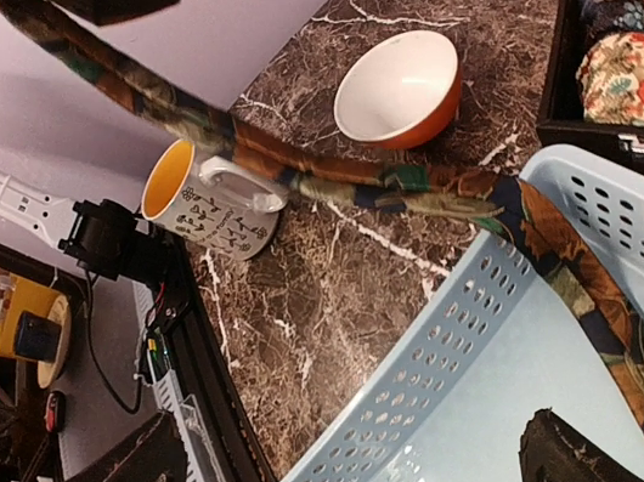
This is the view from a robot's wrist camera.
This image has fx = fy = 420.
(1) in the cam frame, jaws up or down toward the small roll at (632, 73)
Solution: Up.
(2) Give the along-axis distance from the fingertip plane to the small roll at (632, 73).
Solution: 14.4 cm.
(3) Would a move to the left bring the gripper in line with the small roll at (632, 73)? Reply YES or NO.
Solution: NO.
